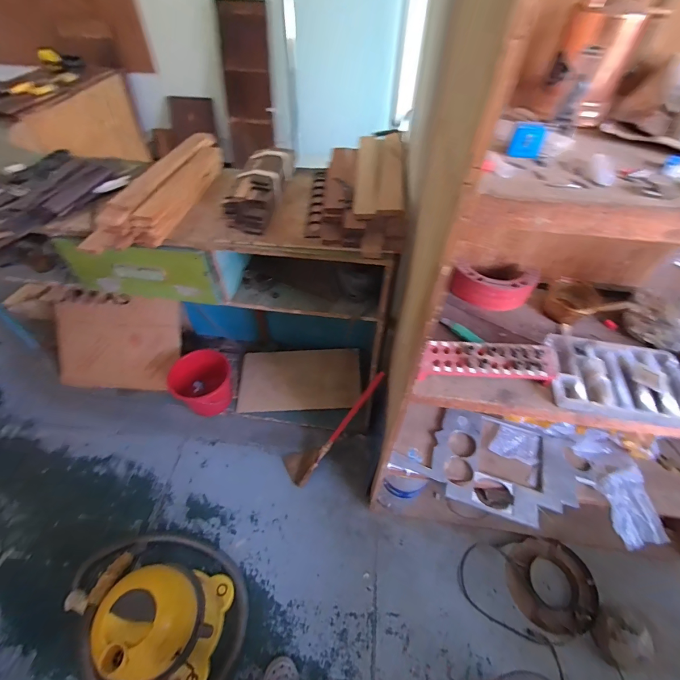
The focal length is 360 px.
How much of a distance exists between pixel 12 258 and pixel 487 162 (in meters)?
1.579

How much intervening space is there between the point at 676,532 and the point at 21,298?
11.054 ft

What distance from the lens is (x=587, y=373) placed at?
30.63 inches

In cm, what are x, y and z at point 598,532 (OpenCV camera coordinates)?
(97.7, 72.8, 135.1)

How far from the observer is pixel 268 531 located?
145.9 cm

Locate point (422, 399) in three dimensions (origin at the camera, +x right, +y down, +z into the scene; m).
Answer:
(0.188, 0.137, 0.816)

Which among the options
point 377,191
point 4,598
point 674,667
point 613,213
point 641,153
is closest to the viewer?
point 613,213

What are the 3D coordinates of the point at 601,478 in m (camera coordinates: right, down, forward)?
(0.807, 0.429, 1.104)

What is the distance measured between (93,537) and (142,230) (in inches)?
50.13

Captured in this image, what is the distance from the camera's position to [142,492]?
5.120 feet

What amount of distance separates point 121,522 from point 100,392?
0.679 meters

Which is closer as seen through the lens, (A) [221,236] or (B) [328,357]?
(A) [221,236]

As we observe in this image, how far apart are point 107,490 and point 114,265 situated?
43.01 inches

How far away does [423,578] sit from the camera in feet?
4.426

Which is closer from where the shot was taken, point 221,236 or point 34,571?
point 221,236

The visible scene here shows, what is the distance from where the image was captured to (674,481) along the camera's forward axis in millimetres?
1158

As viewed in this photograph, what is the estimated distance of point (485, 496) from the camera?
1.459 metres

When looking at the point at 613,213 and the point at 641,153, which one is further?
the point at 641,153

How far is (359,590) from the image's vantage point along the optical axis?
4.351 feet

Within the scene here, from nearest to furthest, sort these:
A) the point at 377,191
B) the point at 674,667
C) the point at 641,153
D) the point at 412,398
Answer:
the point at 641,153 < the point at 412,398 < the point at 377,191 < the point at 674,667

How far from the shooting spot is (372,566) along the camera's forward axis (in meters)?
1.369

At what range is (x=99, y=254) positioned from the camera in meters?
0.988

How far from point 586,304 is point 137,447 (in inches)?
73.06
